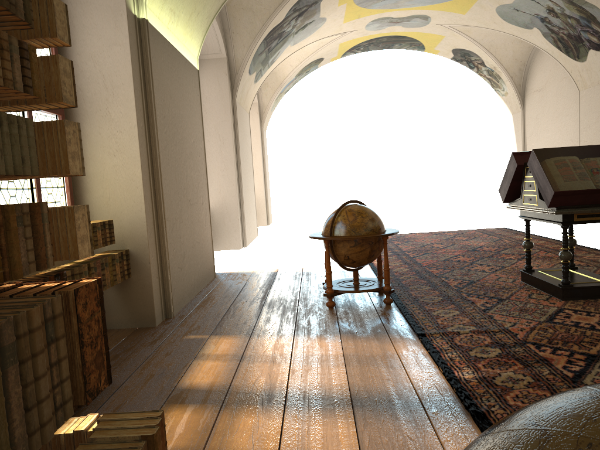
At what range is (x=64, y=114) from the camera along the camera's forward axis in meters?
6.32

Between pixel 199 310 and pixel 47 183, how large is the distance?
8.84ft

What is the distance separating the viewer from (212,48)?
13808mm

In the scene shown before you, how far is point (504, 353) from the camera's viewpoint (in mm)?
4843

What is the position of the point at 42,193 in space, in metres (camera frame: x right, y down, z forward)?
(-2.88, -0.47, 5.82)

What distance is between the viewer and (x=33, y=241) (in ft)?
7.34

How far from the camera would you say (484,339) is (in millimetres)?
5272

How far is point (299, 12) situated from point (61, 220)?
541 inches

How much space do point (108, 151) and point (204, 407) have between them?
377cm

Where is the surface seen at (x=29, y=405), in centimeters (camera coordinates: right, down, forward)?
(-109, 68, 209)

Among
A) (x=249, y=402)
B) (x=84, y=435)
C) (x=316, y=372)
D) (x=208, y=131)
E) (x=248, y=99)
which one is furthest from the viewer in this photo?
(x=248, y=99)

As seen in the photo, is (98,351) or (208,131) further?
(208,131)

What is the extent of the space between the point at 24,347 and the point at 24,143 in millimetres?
876

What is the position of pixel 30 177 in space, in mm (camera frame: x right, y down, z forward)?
(-1381, -295, 2658)

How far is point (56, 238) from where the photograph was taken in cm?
255

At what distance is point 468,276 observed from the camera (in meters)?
8.57

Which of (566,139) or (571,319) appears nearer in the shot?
(571,319)

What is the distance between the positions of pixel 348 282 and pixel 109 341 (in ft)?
11.0

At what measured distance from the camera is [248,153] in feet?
54.9

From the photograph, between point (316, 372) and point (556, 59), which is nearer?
point (316, 372)

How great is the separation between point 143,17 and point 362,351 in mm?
5041

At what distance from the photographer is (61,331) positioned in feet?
7.88

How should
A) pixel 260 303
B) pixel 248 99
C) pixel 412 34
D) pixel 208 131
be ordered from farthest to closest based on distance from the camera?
pixel 412 34
pixel 248 99
pixel 208 131
pixel 260 303
